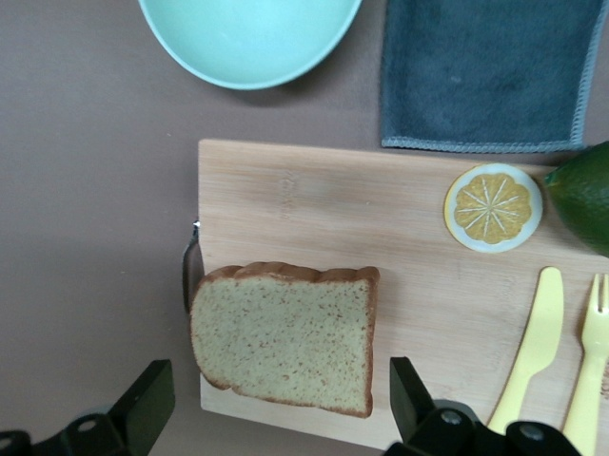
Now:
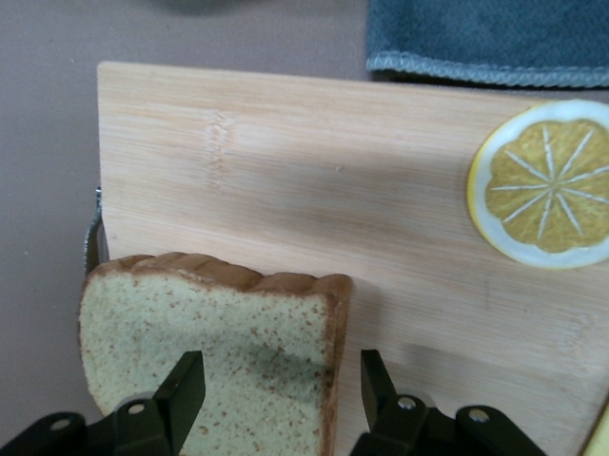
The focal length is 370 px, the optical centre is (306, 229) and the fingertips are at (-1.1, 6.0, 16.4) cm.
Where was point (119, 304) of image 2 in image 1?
[223, 300]
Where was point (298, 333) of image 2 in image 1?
[350, 304]
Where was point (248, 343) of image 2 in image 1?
[318, 314]
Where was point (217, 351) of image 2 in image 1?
[296, 323]
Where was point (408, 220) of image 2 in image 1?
[411, 231]
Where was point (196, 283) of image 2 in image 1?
[281, 280]
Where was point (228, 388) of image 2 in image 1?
[304, 346]
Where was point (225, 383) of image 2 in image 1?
[301, 343]
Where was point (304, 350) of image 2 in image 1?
[354, 315]
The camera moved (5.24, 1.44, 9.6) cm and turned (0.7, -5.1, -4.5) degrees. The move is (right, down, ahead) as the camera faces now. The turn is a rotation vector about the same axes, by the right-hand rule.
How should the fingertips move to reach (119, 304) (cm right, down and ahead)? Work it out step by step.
Match in image 1: (223, 300)
Lens distortion: small
With the camera's turn undone = (223, 300) rotated by (-0.7, 5.1, 4.5) degrees = (251, 298)
Parallax in x = 251 - 119 = 132 px
Pixels from centre = 251 - 306 = -55 px
Depth = (focal length × move right - pixels from centre × move ahead) / parallax = (370 × 5.24 - (-55) × 9.6) / 132 = (1938.8 - (-528)) / 132 = 2466.8 / 132 = 18.7 cm
Right of the camera = (x - centre x) × depth / focal length = (119 - 306) × 18.7 / 370 = -9.5 cm
Down from the camera = (y - centre y) × depth / focal length = (304 - 229) × 18.7 / 370 = 3.8 cm
Offset = (right, down, depth) - fingertips = (-9.5, 3.8, 18.7) - (-1.1, 6.0, 16.4) = (-8.4, -2.2, 2.3) cm
Would the fingertips close on that exact spot? no
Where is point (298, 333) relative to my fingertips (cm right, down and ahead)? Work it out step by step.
Match in image 1: (350, 304)
Lens distortion: small
With the camera's turn undone = (350, 304) rotated by (-0.7, 5.1, 4.5) degrees = (378, 314)
Parallax in x = 378 - 298 = 80 px
Pixels from centre = 378 - 306 = 72 px
Depth = (focal length × move right - pixels from centre × move ahead) / parallax = (370 × 5.24 - 72 × 9.6) / 80 = (1938.8 - 691.2) / 80 = 1247.6 / 80 = 15.6 cm
Right of the camera = (x - centre x) × depth / focal length = (298 - 306) × 15.6 / 370 = -0.3 cm
Down from the camera = (y - centre y) × depth / focal length = (333 - 229) × 15.6 / 370 = 4.4 cm
Offset = (right, down, depth) - fingertips = (-0.3, 4.4, 15.6) - (-1.1, 6.0, 16.4) = (0.8, -1.6, -0.8) cm
Would the fingertips close on that exact spot? maybe
